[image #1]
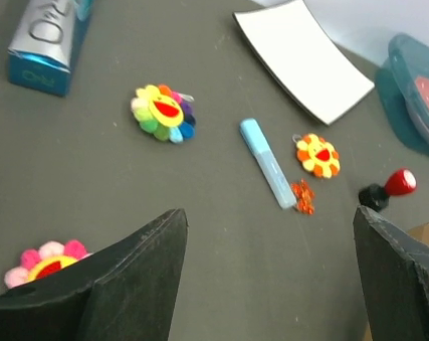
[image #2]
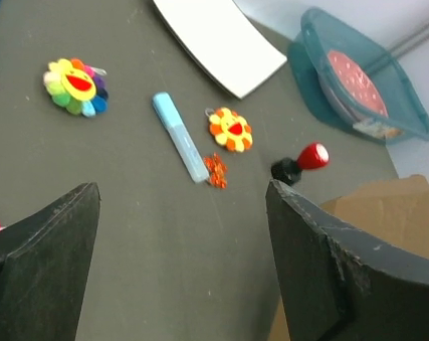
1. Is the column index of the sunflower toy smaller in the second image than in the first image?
yes
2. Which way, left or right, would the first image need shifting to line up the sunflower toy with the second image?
left
